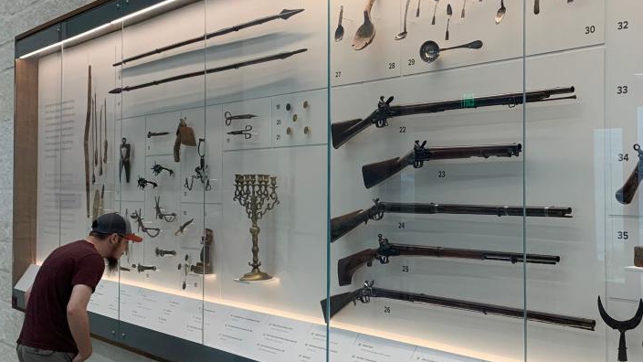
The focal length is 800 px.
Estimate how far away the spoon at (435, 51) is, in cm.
311.9
